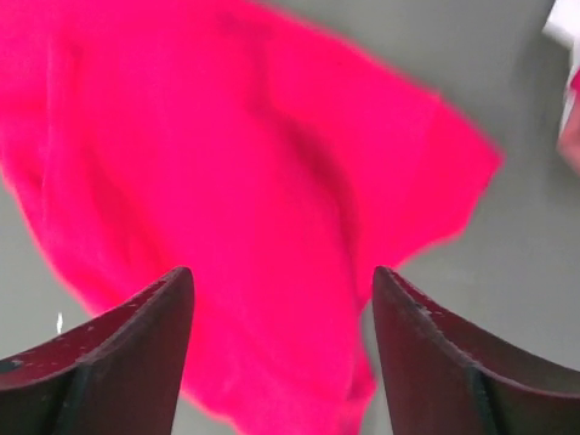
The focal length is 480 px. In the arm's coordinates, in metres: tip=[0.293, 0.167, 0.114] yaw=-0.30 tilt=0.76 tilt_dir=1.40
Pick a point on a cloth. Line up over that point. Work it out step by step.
Cloth: at (165, 122)
Where the gripper would land: (303, 231)
Gap right in the image ~ -0.067 m
Gap up in the image ~ 0.052 m
Image right, in the arm's axes = (cos(yaw), sin(yaw)) = (cos(-0.30), sin(-0.30)) = (0.955, -0.296)
Image up, in the arm's axes = (-sin(yaw), cos(yaw)) = (0.296, 0.955)
Move = gap right * image right + gap up * image up = -0.067 * (0.955, -0.296) + 0.052 * (0.296, 0.955) = (-0.049, 0.069) m
Goal = tip + move = (0.293, 0.167) + (-0.049, 0.069) = (0.244, 0.236) m
Distance to move = sqrt((-0.049)**2 + 0.069**2) = 0.085 m
Lined up before the move (within 0.02 m)? 0.085 >= 0.02, so no
